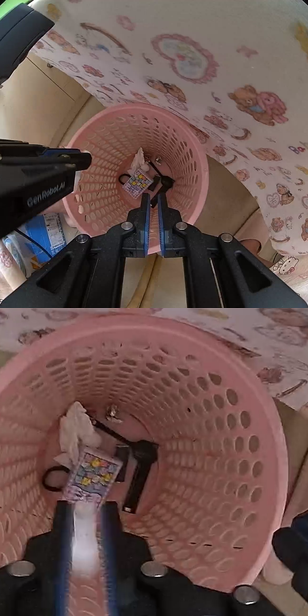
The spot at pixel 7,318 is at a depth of 175 mm.
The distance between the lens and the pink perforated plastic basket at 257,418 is 228 mm.
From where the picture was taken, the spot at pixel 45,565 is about 84 mm away.
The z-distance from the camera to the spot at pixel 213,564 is 259 mm.
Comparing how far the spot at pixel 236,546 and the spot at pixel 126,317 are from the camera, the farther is the spot at pixel 236,546.
